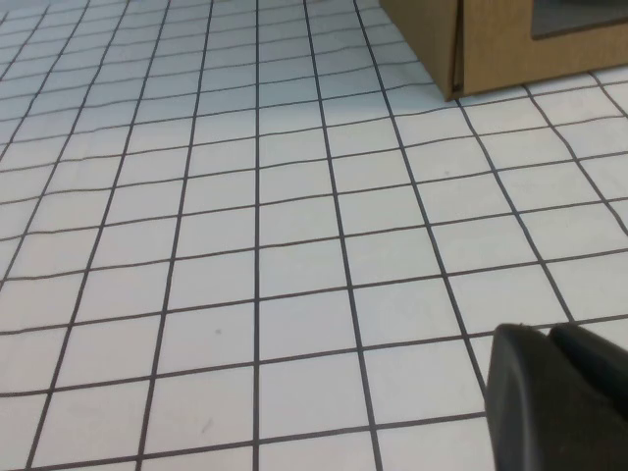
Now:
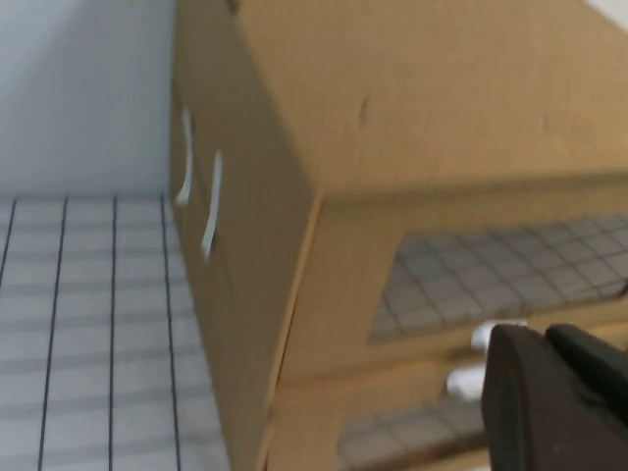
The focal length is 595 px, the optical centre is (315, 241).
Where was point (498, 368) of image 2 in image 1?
on the gripper
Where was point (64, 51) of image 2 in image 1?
out of view
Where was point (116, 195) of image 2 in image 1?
out of view
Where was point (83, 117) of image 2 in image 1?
out of view
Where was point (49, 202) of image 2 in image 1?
out of view
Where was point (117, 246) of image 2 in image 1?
out of view
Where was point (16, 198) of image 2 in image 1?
out of view
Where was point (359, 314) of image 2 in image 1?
out of view
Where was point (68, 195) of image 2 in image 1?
out of view
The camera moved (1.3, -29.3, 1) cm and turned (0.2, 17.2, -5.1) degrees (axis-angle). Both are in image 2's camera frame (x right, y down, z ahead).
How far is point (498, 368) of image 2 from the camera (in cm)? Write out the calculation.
Match in image 1: it moves with the camera, so can't triangulate
Depth ≈ 11.0 cm
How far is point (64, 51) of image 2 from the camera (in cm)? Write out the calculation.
Match in image 1: out of view, so can't triangulate
Depth ≈ 55.3 cm
